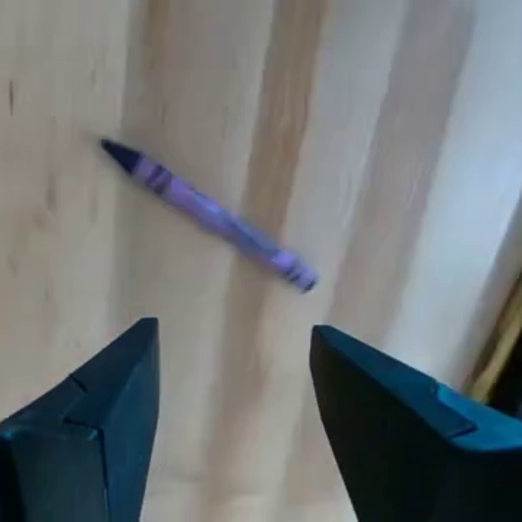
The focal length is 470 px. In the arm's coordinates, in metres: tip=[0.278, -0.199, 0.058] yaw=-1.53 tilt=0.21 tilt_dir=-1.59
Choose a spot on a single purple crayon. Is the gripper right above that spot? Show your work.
Single purple crayon: at (209, 215)
Where the gripper would land: (193, 246)
Offset right in the picture ~ 0.005 m
Offset up in the picture ~ 0.012 m
Picture right, in the arm's axes = (cos(yaw), sin(yaw)) = (cos(-1.53), sin(-1.53)) = (0.041, -0.999)
Picture up, in the arm's axes = (-sin(yaw), cos(yaw)) = (0.999, 0.041)
Move = offset right * picture right + offset up * picture up = 0.005 * (0.041, -0.999) + 0.012 * (0.999, 0.041) = (0.012, -0.005) m
Goal = tip + move = (0.278, -0.199) + (0.012, -0.005) = (0.290, -0.204) m
Distance to move = sqrt(0.012**2 + (-0.005)**2) = 0.013 m
Lined up (within 0.02 m)? 0.013 < 0.02, so yes
